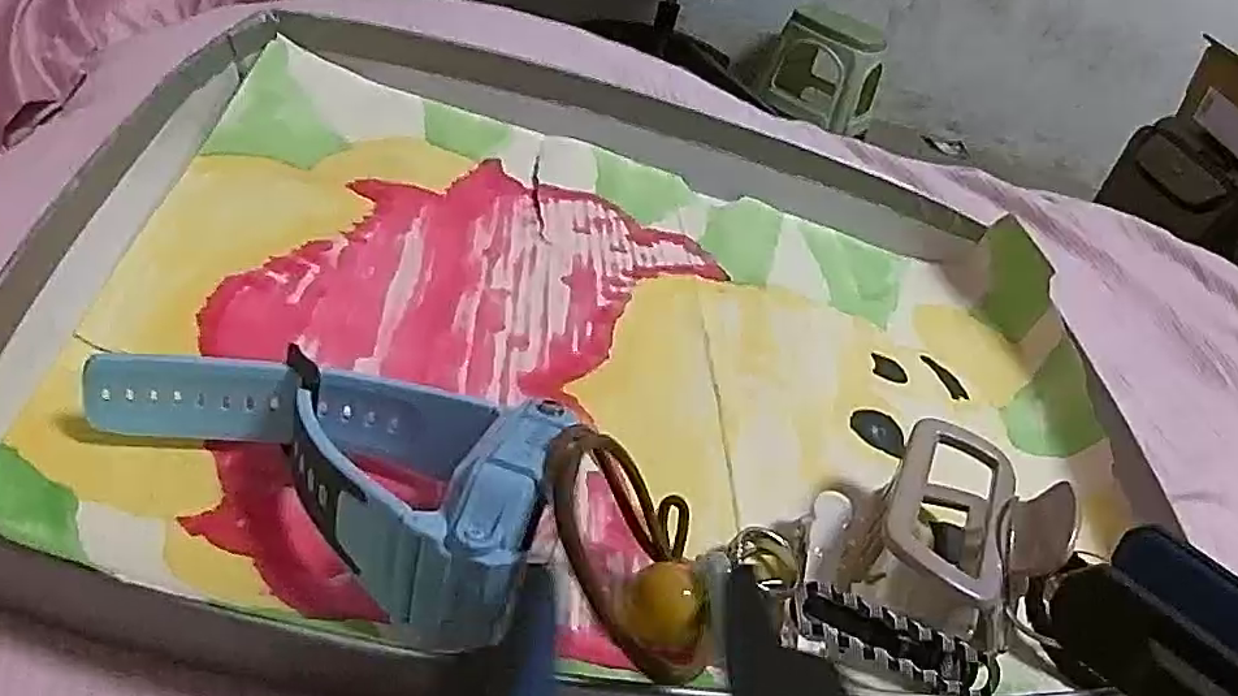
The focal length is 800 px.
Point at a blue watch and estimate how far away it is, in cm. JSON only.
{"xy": [438, 569], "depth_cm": 12.8}
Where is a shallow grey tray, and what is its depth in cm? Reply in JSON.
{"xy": [69, 251], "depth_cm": 16.6}
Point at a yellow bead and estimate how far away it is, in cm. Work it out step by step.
Location: (662, 604)
Edges: (655, 648), (672, 560)
Span in pixels = √((672 - 655)² + (648 - 560)²) = 90 px
Physical span ≈ 1.9 cm
Depth = focal length × physical span / span in pixels = 800 × 1.9 / 90 = 16.9 cm
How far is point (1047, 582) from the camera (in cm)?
18.0
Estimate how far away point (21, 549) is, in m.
0.10
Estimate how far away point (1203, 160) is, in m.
1.23
